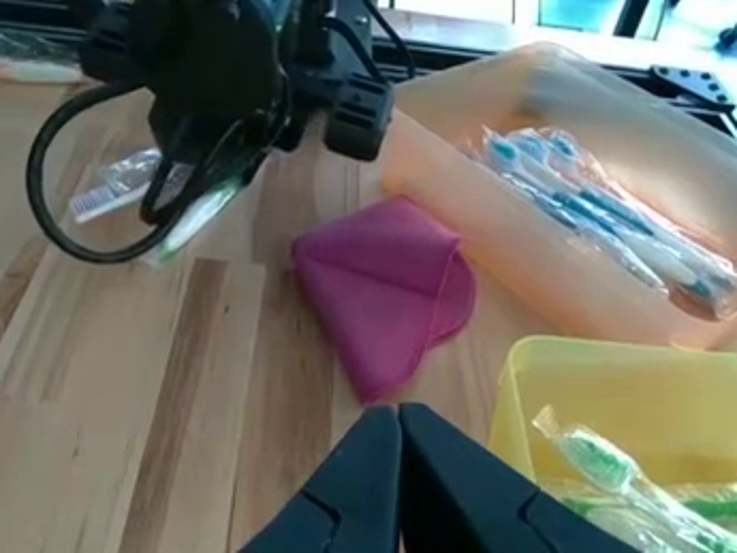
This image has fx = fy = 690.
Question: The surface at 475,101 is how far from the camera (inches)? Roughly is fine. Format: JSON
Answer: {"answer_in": 21}

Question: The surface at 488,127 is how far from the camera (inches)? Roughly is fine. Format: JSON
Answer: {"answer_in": 22}

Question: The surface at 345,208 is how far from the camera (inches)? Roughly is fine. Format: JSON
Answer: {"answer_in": 19}

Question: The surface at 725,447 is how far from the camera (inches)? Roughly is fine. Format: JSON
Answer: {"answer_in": 14}

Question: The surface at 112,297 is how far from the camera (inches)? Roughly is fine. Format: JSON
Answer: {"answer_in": 15}

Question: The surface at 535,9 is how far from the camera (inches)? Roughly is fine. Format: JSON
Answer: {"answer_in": 123}

